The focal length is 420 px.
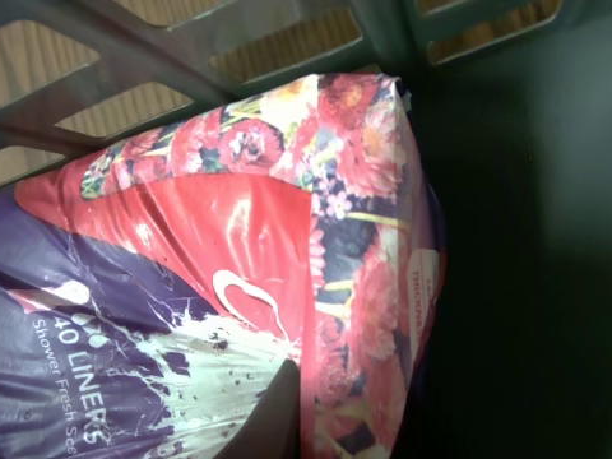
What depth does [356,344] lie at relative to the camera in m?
0.063

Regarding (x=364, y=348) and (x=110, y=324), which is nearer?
(x=364, y=348)

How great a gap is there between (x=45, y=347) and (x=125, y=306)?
0.102 feet

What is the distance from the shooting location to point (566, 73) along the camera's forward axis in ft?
0.310

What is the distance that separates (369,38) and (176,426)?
0.110 m

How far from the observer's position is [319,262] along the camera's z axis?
0.210ft

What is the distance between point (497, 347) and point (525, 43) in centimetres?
7.7

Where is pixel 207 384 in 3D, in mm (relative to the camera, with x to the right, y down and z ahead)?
(-26, 42, 113)

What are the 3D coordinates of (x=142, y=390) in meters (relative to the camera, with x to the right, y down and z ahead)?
(-0.045, 0.045, 0.118)

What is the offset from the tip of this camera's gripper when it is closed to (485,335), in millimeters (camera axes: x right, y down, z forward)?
(43, -5, 13)

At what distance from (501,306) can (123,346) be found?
0.104 m

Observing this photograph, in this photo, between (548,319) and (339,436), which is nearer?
(339,436)

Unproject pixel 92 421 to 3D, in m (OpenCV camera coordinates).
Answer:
(-0.061, 0.055, 0.122)

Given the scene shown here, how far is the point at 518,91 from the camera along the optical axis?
0.099 metres

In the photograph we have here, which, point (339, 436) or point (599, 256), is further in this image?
point (599, 256)

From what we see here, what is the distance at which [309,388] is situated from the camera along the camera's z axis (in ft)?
0.212

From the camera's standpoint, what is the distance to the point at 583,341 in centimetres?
10.0

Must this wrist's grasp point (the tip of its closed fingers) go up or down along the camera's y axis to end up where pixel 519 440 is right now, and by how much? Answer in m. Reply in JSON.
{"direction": "down", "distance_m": 0.023}

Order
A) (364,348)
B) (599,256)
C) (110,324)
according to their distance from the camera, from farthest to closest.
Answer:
(110,324), (599,256), (364,348)

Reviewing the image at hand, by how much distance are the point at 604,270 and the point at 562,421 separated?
4.1cm

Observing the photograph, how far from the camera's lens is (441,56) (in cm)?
9.3

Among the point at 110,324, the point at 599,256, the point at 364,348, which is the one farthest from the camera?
the point at 110,324

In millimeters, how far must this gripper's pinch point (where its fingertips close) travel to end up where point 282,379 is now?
19

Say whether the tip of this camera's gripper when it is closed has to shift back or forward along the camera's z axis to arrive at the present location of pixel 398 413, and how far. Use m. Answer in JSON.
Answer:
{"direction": "back", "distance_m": 0.031}

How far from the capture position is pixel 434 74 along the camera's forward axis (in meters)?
0.101

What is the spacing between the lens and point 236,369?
0.110m
